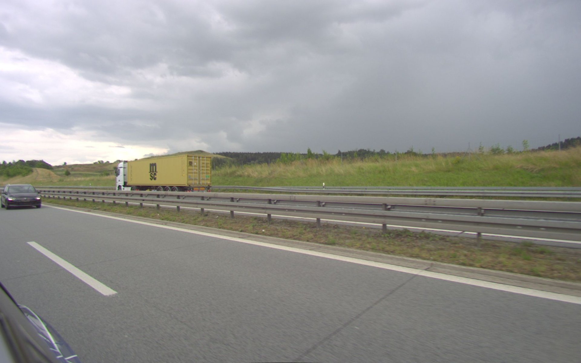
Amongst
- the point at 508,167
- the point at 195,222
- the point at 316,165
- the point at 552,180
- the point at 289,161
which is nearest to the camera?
the point at 195,222

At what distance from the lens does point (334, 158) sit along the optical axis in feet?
123

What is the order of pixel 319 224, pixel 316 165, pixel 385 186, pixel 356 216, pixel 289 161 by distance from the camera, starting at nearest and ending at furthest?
1. pixel 356 216
2. pixel 319 224
3. pixel 385 186
4. pixel 316 165
5. pixel 289 161

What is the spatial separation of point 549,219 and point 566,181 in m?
17.4

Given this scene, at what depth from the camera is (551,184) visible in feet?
59.3

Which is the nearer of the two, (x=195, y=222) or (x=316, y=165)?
(x=195, y=222)

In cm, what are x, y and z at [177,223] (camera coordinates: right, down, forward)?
(-418, 161, 1162)

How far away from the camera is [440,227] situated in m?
6.24

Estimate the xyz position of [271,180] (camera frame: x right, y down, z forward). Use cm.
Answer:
(-168, -5, 3473)

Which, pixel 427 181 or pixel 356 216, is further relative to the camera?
pixel 427 181

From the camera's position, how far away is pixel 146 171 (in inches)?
1178

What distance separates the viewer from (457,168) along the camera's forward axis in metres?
22.9

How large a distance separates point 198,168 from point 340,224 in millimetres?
17450

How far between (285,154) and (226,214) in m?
33.9

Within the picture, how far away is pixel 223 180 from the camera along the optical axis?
2521 centimetres

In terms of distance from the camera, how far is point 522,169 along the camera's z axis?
20.0 m

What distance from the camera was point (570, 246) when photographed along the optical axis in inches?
222

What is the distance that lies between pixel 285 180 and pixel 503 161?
19.3 metres

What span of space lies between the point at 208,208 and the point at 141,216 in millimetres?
4443

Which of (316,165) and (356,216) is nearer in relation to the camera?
(356,216)

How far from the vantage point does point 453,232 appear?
726 cm

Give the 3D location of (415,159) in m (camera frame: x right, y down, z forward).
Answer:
(11.52, -1.77, 26.83)

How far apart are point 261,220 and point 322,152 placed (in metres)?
29.6
